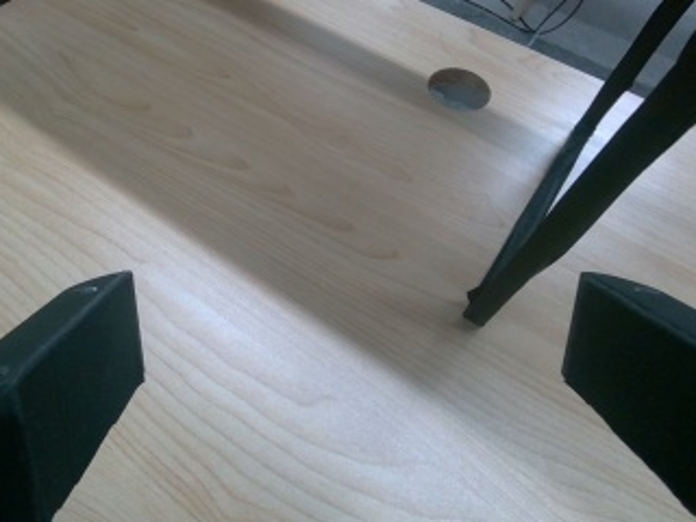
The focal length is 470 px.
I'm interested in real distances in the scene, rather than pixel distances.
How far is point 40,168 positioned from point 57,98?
2.57 inches

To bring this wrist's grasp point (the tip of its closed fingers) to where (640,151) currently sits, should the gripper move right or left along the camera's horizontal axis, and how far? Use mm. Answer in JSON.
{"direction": "right", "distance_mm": 88}

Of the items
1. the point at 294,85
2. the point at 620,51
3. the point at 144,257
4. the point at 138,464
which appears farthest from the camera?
the point at 620,51

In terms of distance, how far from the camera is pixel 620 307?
3.35 inches

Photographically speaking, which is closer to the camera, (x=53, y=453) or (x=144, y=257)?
(x=53, y=453)

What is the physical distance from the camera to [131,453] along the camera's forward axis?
8.80 inches

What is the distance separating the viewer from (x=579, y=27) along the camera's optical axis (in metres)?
1.602

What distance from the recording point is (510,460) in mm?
242

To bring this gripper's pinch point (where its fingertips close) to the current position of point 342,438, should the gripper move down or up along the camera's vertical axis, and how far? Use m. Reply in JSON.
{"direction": "down", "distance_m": 0.083}

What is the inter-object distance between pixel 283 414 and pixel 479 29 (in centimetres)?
35.9

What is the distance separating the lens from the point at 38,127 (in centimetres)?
31.5

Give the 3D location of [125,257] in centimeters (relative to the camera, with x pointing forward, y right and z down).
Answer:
(27.4, -13.4, -0.2)

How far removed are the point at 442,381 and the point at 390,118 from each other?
195mm

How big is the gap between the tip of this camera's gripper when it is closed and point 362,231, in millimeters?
189

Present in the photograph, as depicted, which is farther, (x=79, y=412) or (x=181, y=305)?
(x=181, y=305)

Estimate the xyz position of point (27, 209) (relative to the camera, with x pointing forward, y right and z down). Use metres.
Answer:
(0.283, -0.203, -0.032)

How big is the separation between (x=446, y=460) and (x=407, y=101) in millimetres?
252

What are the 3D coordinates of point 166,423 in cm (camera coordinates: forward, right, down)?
(23.2, -9.2, 8.2)

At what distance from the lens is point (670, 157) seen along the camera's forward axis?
36.0 cm

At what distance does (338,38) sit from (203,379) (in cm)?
29.5

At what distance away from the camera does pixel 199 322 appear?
0.259m

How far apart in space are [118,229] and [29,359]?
24.7 centimetres

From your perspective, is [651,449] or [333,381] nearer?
[651,449]

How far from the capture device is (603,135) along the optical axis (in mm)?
364

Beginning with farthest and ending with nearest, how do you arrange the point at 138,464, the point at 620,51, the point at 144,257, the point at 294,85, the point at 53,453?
1. the point at 620,51
2. the point at 294,85
3. the point at 144,257
4. the point at 138,464
5. the point at 53,453

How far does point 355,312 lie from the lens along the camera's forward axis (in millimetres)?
273

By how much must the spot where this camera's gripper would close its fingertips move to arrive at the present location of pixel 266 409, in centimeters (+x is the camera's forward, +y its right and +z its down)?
(12.8, -4.2, 7.0)
